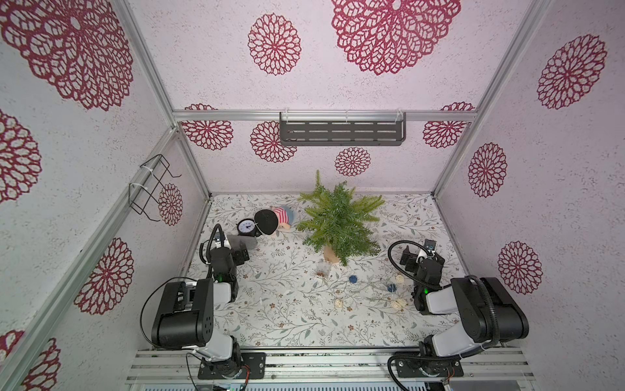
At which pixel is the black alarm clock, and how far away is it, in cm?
(245, 226), 107.7 cm
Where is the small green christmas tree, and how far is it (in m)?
(340, 221), 0.758 m
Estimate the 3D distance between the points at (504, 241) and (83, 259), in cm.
125.8
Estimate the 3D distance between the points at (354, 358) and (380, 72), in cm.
96.8
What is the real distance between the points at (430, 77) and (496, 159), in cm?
38.6
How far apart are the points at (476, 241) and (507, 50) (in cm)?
67.5
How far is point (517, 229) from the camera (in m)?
0.802
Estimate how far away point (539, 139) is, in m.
0.720
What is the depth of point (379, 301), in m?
0.890
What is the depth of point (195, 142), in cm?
104.8
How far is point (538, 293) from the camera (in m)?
0.727
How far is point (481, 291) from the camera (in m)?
0.539
